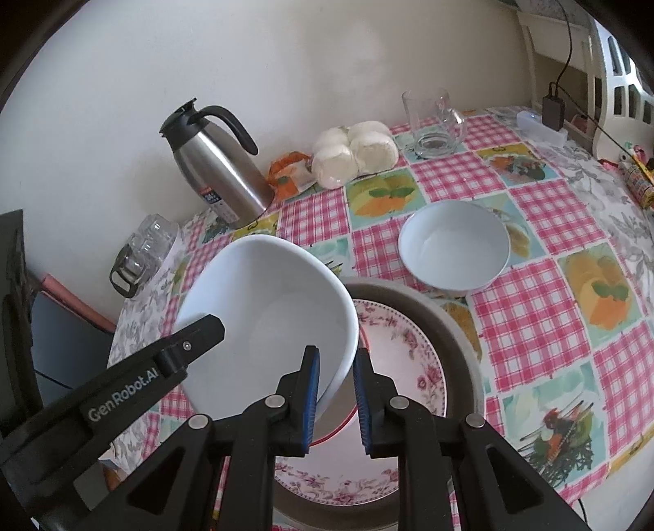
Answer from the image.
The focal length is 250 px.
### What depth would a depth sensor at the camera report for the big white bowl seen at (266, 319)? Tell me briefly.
About 6.5 inches from the camera.

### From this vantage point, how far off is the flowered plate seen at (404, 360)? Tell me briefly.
Maybe 7.8 inches.

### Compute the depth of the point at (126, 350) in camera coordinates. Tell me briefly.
Roughly 18.7 inches.

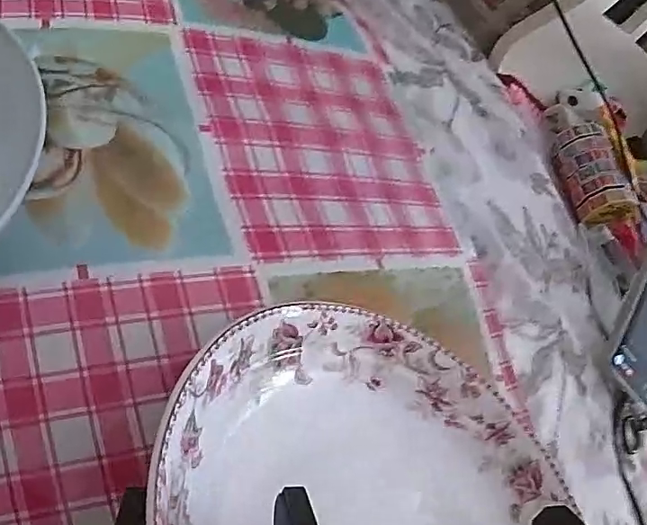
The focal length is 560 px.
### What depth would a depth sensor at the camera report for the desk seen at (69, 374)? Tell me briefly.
About 5.8 inches from the camera.

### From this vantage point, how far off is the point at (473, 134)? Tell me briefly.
Maybe 13.8 inches.

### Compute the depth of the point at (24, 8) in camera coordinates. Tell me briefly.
Roughly 7.8 inches.

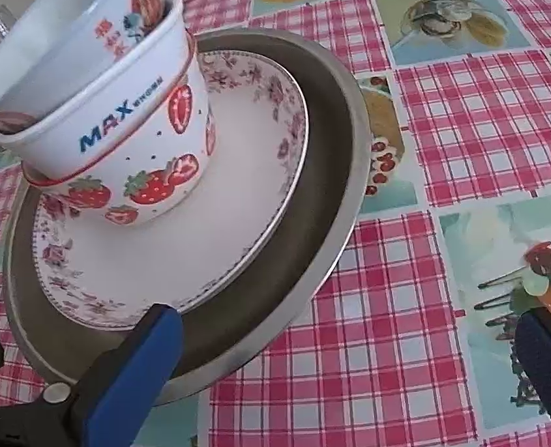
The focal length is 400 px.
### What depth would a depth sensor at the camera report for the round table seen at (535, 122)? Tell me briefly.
About 8.3 inches from the camera.

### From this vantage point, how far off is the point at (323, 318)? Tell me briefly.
Maybe 7.7 inches.

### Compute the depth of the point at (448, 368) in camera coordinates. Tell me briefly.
Roughly 6.4 inches.

